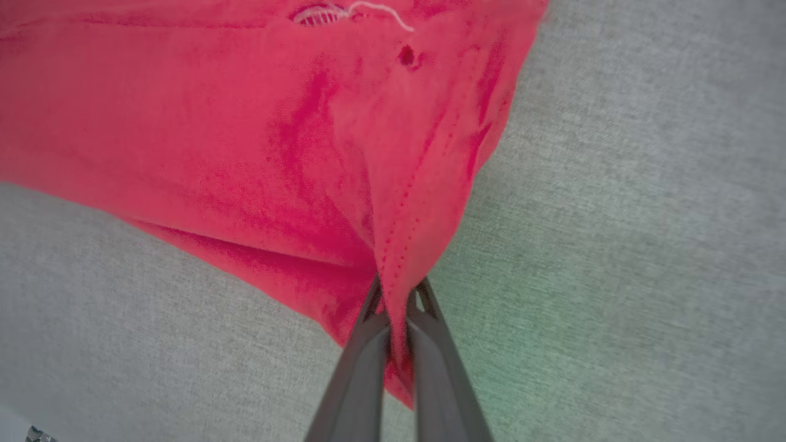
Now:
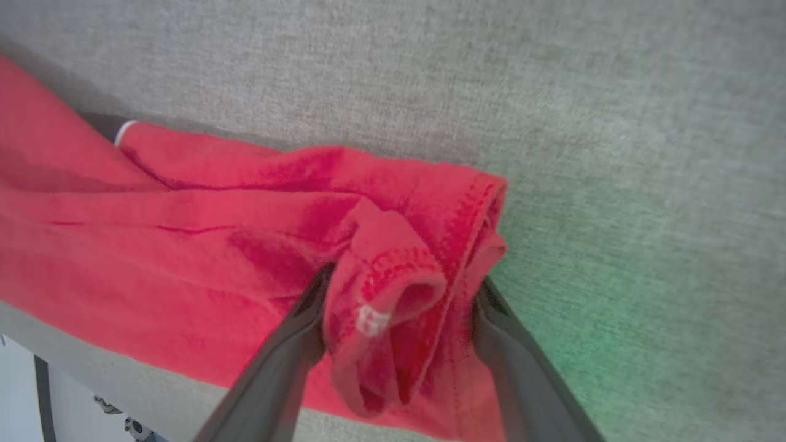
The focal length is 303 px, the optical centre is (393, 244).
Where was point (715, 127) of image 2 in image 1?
[634, 265]
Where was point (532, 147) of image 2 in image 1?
[514, 267]
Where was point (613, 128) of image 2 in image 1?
[569, 260]
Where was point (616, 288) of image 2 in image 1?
[571, 371]
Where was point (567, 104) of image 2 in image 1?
[539, 240]
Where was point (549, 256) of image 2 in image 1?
[524, 346]
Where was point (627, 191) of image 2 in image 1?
[578, 303]
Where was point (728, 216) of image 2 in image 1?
[643, 324]
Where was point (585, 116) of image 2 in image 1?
[551, 250]
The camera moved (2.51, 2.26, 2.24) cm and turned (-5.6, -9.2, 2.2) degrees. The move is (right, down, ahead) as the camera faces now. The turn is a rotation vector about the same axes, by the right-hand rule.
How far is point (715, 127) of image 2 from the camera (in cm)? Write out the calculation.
Same point in image 1: (634, 265)
Lens distortion: too large to triangulate
Depth ≈ 7.0 cm
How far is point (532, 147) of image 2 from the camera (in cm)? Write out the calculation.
Same point in image 1: (514, 267)
Lens distortion: small
With the camera's turn undone = (514, 267) rotated by (5.6, 9.2, -2.2) degrees = (575, 232)
Shift in y = 232 − 147 = 85 px
Pixels from centre = 232 − 244 = -12 px
Depth = (focal length × move down − pixels from centre × move ahead) ÷ shift = (303 × 2.26 − (-12) × 2.24) ÷ 85 = (684.78 − (-26.88)) ÷ 85 = 711.66 ÷ 85 = 8.4 cm
